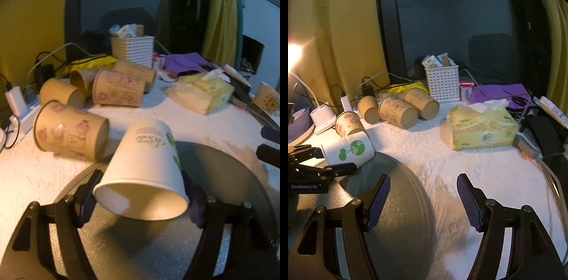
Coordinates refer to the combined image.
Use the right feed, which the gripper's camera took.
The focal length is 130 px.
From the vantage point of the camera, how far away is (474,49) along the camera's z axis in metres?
0.52

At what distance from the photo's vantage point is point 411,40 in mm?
405

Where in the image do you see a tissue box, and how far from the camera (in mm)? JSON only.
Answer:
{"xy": [481, 129], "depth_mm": 201}

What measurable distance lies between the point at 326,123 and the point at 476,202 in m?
0.51

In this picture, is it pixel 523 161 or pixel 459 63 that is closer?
pixel 523 161

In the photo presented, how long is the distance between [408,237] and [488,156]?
0.17m

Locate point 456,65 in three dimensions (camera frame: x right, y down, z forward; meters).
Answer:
(0.090, -0.231, 0.361)

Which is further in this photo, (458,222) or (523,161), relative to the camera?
(523,161)

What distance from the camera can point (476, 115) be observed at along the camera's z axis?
20.7 centimetres

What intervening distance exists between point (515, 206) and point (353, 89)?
533mm

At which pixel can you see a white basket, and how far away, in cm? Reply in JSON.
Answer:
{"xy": [442, 83], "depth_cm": 37.3}

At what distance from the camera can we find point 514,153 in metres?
0.20

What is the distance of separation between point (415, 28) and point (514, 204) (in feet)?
1.95

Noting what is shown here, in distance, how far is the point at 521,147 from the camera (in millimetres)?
195

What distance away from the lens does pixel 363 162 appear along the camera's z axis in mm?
208

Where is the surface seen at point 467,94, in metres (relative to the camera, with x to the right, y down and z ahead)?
(0.123, -0.141, 0.387)

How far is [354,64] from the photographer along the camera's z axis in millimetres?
346

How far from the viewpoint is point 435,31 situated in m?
0.41

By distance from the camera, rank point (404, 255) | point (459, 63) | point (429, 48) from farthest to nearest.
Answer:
point (459, 63)
point (429, 48)
point (404, 255)
